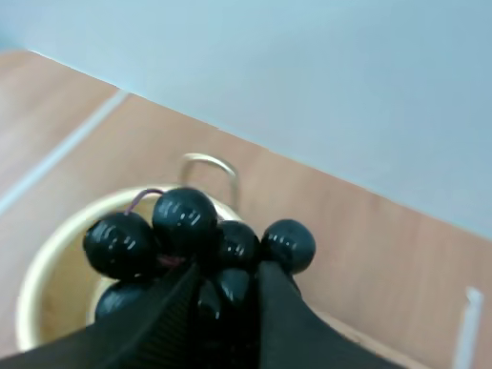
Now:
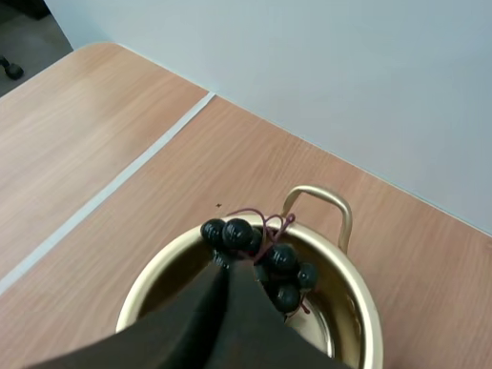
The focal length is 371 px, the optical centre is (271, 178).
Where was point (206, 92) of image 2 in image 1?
[121, 90]
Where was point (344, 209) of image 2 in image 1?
[231, 172]
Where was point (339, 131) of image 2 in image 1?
[238, 113]
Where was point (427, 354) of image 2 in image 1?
[321, 294]
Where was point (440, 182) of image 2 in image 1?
[326, 149]
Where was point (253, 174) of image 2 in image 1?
[164, 160]
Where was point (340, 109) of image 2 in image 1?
[234, 92]
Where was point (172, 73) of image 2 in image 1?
[84, 76]
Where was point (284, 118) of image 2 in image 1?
[191, 108]
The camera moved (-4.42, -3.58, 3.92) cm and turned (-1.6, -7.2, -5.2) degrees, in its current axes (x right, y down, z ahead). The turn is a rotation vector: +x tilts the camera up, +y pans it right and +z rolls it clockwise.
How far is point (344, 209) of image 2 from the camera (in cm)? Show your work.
Match in image 1: (231, 172)
Lens distortion: small
Without the rotation = (231, 172) rotated by (1.6, 7.2, 5.2) degrees = (279, 160)
Parallax in x = 279 - 344 = -65 px
Pixels from centre = 279 - 271 = 8 px
Depth = (focal length * move right - pixels from centre * move ahead) / parallax = (371 * (-4.42) - 8 * 3.92) / (-65) = (-1639.82 - 31.36) / (-65) = -1671.18 / (-65) = 25.7 cm
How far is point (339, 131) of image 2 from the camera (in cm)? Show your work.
Match in image 1: (238, 113)
Lens distortion: small
Without the rotation = (238, 113) rotated by (1.6, 7.2, 5.2) degrees = (291, 102)
Parallax in x = 291 - 339 = -48 px
Pixels from centre = 291 - 271 = 20 px
Depth = (focal length * move right - pixels from centre * move ahead) / parallax = (371 * (-4.42) - 20 * 3.92) / (-48) = (-1639.82 - 78.4) / (-48) = -1718.22 / (-48) = 35.8 cm
